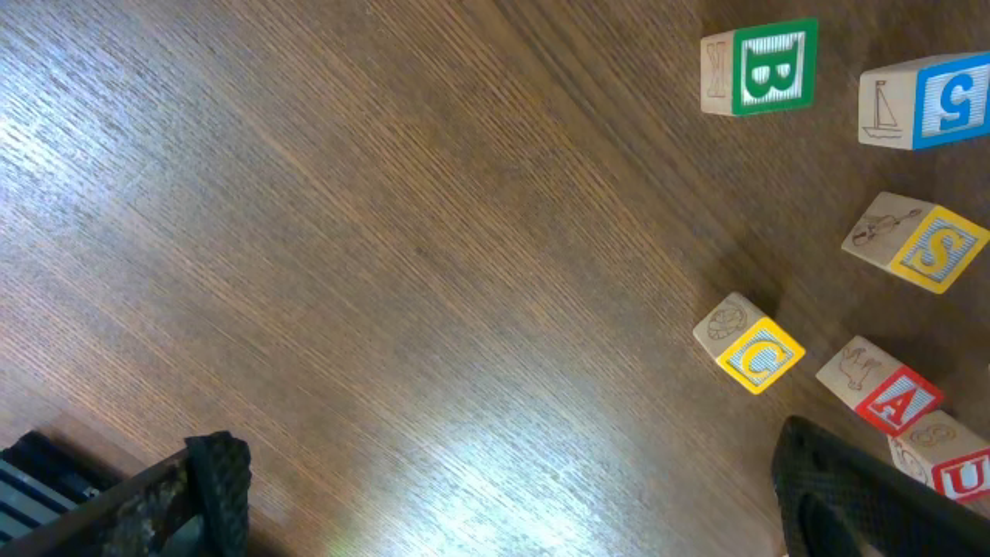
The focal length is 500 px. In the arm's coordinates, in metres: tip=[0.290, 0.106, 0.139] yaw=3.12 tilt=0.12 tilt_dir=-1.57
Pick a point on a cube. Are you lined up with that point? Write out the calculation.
Cube: pixel (874, 384)
Where the gripper would land: (495, 246)
Offset right in the picture ≈ 0.176 m
Offset up in the picture ≈ -0.056 m
Picture right, in the arm's axes = (cos(yaw), sin(yaw)) = (cos(3.12), sin(3.12)) = (-1.000, 0.022)
Picture up, in the arm's axes = (-sin(yaw), cos(yaw)) = (-0.022, -1.000)
Move = offset right · picture right + offset up · picture up = 0.176 · (-1.000, 0.022) + (-0.056) · (-0.022, -1.000) = (-0.175, 0.060) m
New position = tip + move = (0.290, 0.106) + (-0.175, 0.060) = (0.115, 0.166) m
Length of the move = √((-0.175)² + 0.060²) = 0.185 m
Lined up (within 0.02 m)? 0.185 ≥ 0.02, so no
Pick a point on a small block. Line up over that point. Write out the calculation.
Small block: pixel (922, 95)
Where the gripper would land: (495, 246)
Offset right in the picture ≈ 0.158 m
Offset up in the picture ≈ 0.068 m
Picture right, in the arm's axes = (cos(yaw), sin(yaw)) = (cos(3.12), sin(3.12)) = (-1.000, 0.022)
Picture up, in the arm's axes = (-sin(yaw), cos(yaw)) = (-0.022, -1.000)
Move = offset right · picture right + offset up · picture up = 0.158 · (-1.000, 0.022) + 0.068 · (-0.022, -1.000) = (-0.159, -0.065) m
New position = tip + move = (0.290, 0.106) + (-0.159, -0.065) = (0.131, 0.041) m
Length of the move = √((-0.159)² + (-0.065)²) = 0.172 m
Lined up already (within 0.02 m)? 0.172 ≥ 0.02, so no
